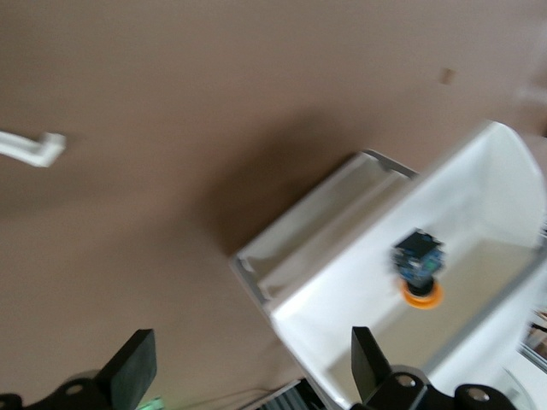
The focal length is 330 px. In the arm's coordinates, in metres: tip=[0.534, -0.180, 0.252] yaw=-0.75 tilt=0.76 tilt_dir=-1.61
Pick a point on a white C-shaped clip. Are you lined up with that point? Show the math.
White C-shaped clip: at (38, 154)
Spot straight below the gripper: (133, 145)
Gap right in the image ≈ -0.078 m
Gap up in the image ≈ 0.021 m (measured parallel to the ground, though from here the point appears below the landing spot)
Image right, in the arm's axes = (cos(yaw), sin(yaw)) = (cos(-0.75), sin(-0.75)) = (0.732, -0.682)
Image up, in the arm's axes = (-sin(yaw), cos(yaw)) = (0.682, 0.732)
Move = gap right · image right + gap up · image up = -0.078 · (0.732, -0.682) + 0.021 · (0.682, 0.732) = (-0.043, 0.069) m
Goal = tip + move = (0.534, -0.180) + (-0.043, 0.069) = (0.491, -0.111) m
Distance to move = √((-0.043)² + 0.069²) = 0.081 m
Lined up (within 0.02 m)? 0.081 ≥ 0.02, so no
